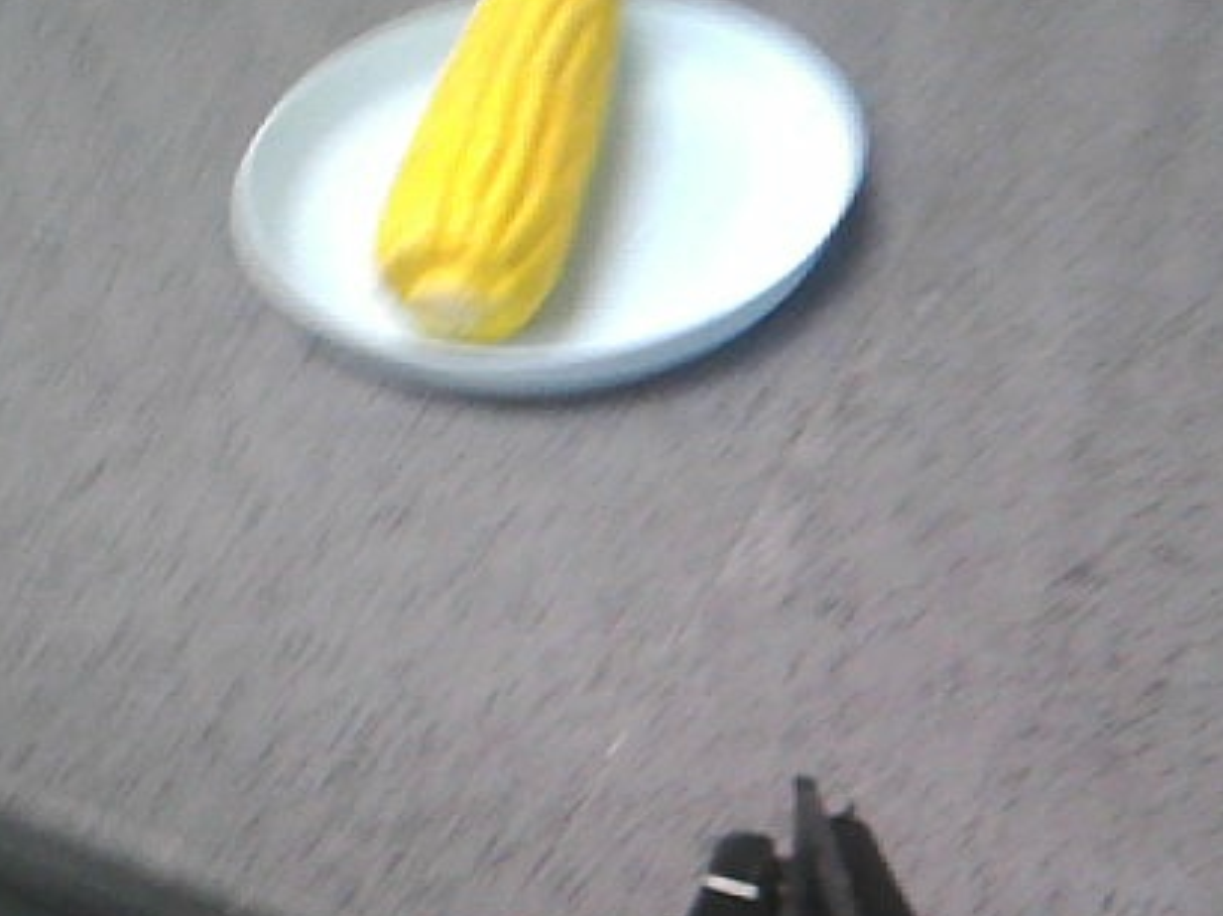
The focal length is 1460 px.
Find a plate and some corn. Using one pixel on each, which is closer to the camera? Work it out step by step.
Plate: at (733, 159), depth ≈ 47.7 cm
Corn: at (495, 176), depth ≈ 39.8 cm
Depths: 39.8 < 47.7
Answer: corn
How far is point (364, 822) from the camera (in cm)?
31.8
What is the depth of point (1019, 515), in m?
0.376
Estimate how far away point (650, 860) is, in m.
0.311
